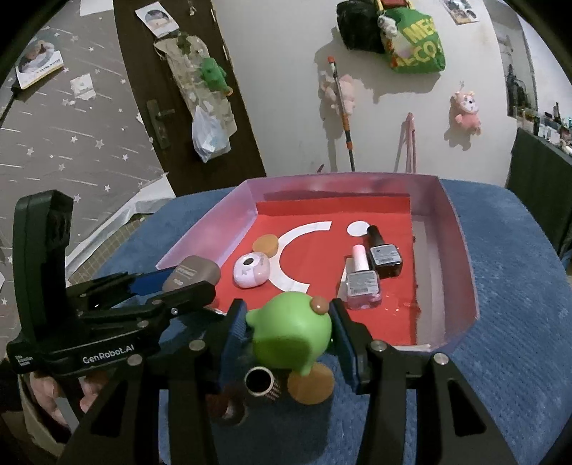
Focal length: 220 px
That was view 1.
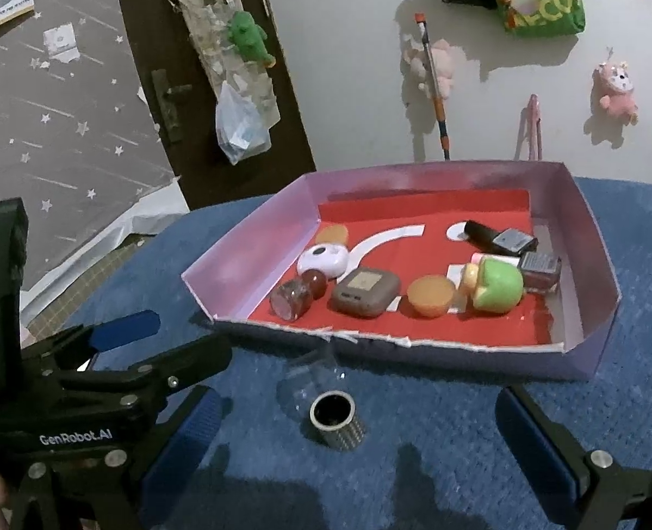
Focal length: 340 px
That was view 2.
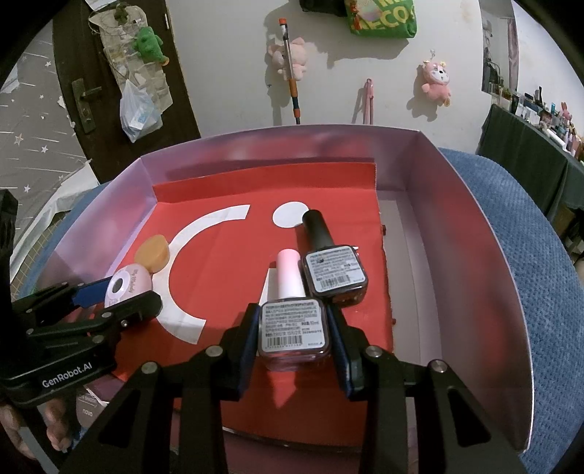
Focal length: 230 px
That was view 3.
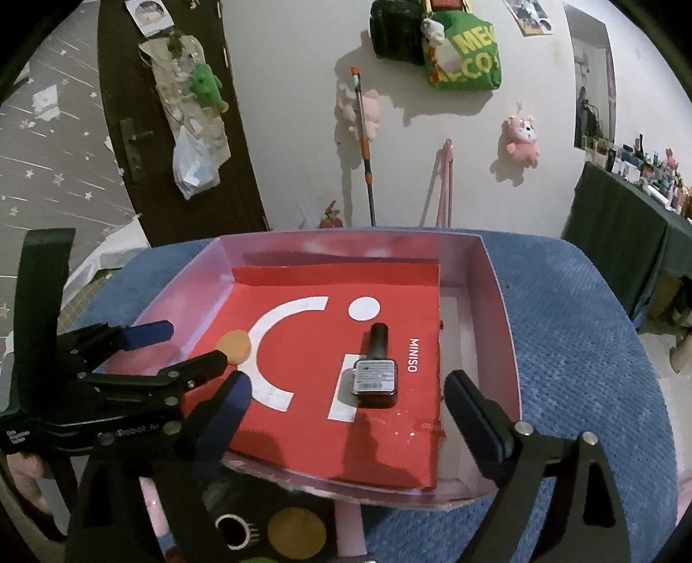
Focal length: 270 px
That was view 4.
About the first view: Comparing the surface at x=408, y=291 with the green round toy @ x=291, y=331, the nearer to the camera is the green round toy @ x=291, y=331.
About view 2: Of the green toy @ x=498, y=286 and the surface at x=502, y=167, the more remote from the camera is the surface at x=502, y=167.
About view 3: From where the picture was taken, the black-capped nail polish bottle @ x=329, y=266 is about 5 inches away.
